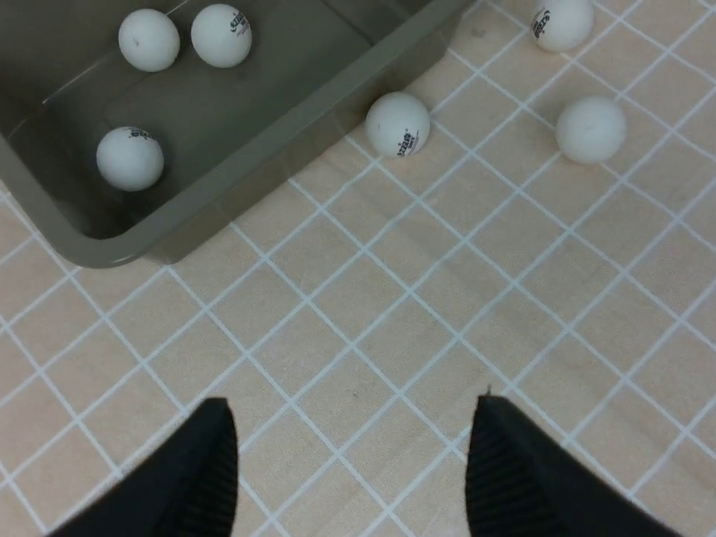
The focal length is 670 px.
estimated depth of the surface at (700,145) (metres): 0.430
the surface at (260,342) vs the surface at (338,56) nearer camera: surface at (260,342)
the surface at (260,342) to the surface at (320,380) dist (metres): 0.043
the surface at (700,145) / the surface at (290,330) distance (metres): 0.279
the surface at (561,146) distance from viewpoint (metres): 0.415
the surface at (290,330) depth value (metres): 0.398
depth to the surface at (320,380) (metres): 0.386
